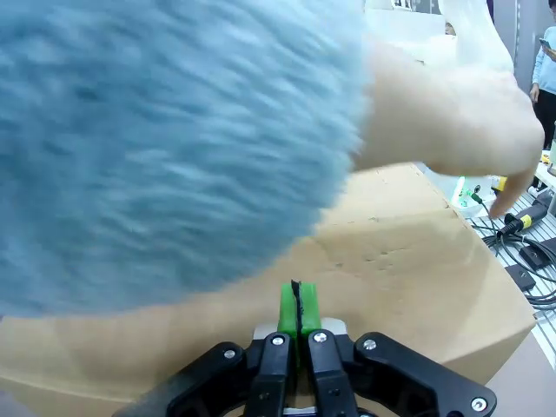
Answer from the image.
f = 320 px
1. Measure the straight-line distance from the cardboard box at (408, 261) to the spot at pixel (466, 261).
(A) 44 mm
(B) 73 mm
(A) 44 mm
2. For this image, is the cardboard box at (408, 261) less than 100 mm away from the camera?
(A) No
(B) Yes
(A) No
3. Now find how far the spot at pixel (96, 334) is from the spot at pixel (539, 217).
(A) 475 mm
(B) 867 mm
(B) 867 mm
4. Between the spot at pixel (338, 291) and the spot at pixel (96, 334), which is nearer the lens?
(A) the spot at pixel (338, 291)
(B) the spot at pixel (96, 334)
(B) the spot at pixel (96, 334)
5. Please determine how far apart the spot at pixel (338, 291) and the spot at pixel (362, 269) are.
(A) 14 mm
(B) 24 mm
(B) 24 mm
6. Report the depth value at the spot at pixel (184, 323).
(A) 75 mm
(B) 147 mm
(B) 147 mm
